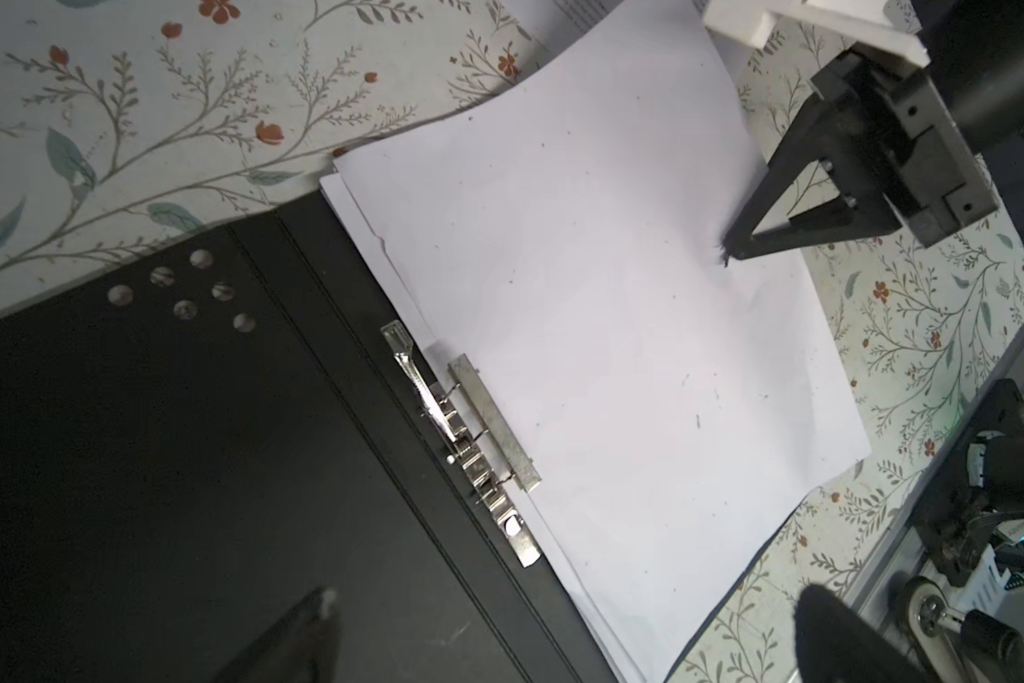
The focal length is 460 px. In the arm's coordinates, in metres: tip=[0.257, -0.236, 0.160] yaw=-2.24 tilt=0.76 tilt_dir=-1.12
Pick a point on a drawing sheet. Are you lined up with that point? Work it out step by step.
Drawing sheet: at (536, 218)
Going straight down, the gripper lands at: (449, 521)
Gap right in the picture ≈ 0.041 m
Gap up in the picture ≈ 0.152 m
Picture right, in the arm's axes = (cos(yaw), sin(yaw)) = (cos(-2.24), sin(-2.24)) = (-0.620, -0.784)
Picture up, in the arm's axes = (-sin(yaw), cos(yaw)) = (0.784, -0.620)
Move = gap right * picture right + gap up * picture up = 0.041 * (-0.620, -0.784) + 0.152 * (0.784, -0.620) = (0.094, -0.126) m
New position = tip + move = (0.257, -0.236) + (0.094, -0.126) = (0.351, -0.362) m
Distance to move = sqrt(0.094^2 + (-0.126)^2) = 0.157 m
Lined up (within 0.02 m)? 0.157 >= 0.02, so no
